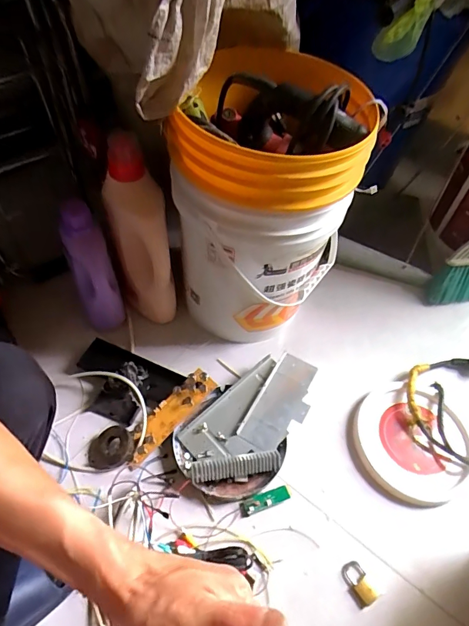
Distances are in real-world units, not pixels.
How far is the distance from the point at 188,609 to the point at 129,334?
0.643 metres

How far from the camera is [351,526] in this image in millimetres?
709

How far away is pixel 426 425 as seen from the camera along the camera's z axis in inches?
31.67

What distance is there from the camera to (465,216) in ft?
3.290

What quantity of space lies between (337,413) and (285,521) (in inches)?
8.38

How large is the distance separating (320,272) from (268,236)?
21.3cm

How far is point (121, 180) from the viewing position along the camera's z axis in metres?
0.719

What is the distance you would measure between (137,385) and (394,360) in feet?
1.739

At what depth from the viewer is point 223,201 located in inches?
23.50

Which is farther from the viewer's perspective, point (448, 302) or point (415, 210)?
point (415, 210)

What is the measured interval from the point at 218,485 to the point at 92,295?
0.413 metres

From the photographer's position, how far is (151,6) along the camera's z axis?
0.496 meters

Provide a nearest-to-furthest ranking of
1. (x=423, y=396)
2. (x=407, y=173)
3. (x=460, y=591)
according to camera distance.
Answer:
(x=460, y=591), (x=423, y=396), (x=407, y=173)

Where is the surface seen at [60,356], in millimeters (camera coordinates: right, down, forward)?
(-347, 86, 845)

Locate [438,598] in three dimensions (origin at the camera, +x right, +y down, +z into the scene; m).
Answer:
(0.314, 0.440, 0.655)

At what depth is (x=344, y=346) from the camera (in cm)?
91.7

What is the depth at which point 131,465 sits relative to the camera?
0.719 metres

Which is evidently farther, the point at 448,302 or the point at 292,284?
the point at 448,302

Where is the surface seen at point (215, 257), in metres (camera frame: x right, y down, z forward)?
(-0.030, -0.091, 0.698)

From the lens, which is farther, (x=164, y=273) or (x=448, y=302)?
(x=448, y=302)

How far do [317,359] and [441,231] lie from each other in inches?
19.90

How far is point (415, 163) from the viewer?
1082 mm

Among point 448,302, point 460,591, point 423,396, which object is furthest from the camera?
point 448,302
